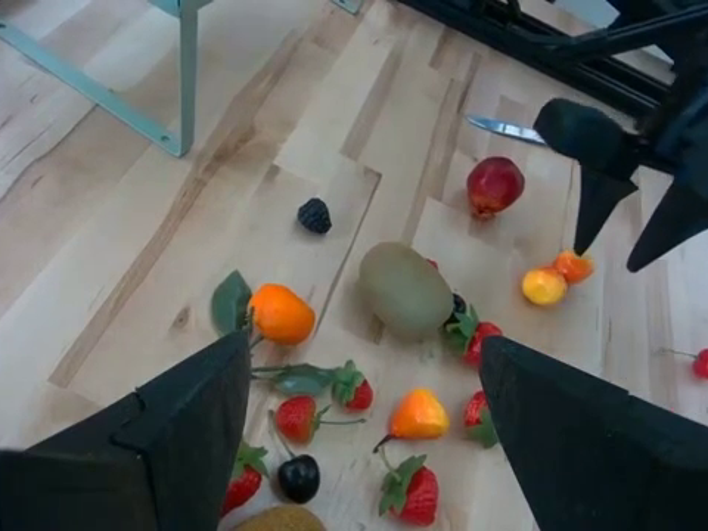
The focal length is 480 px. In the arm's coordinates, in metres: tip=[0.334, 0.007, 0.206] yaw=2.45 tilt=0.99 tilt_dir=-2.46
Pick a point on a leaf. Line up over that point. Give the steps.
Leaf: pixel (230, 303)
Where the gripper would land: (246, 493)
Error right in the image ≈ -0.020 m
Error up in the image ≈ 0.117 m
Image right, in the arm's axes = (cos(yaw), sin(yaw)) = (cos(2.45), sin(2.45)) = (-0.770, 0.638)
Image up, in the arm's axes = (-sin(yaw), cos(yaw)) = (-0.638, -0.770)
Move = error right · image right + error up · image up = -0.020 · (-0.770, 0.638) + 0.117 · (-0.638, -0.770) = (-0.059, -0.103) m
Target = tip + move = (0.334, 0.007) + (-0.059, -0.103) = (0.275, -0.096) m
Length of the move = √((-0.059)² + (-0.103)²) = 0.119 m
Already lined up (within 0.02 m)? 0.119 ≥ 0.02, so no
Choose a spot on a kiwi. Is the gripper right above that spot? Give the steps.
Kiwi: pixel (406, 289)
Where the gripper would land: (246, 493)
Error right in the image ≈ 0.091 m
Error up in the image ≈ 0.126 m
Image right, in the arm's axes = (cos(yaw), sin(yaw)) = (cos(2.45), sin(2.45)) = (-0.770, 0.638)
Image up, in the arm's axes = (-sin(yaw), cos(yaw)) = (-0.638, -0.770)
Move = error right · image right + error up · image up = 0.091 · (-0.770, 0.638) + 0.126 · (-0.638, -0.770) = (-0.150, -0.039) m
Target = tip + move = (0.334, 0.007) + (-0.150, -0.039) = (0.184, -0.032) m
Length of the move = √((-0.150)² + (-0.039)²) = 0.155 m
Lined up (within 0.02 m)? 0.155 ≥ 0.02, so no
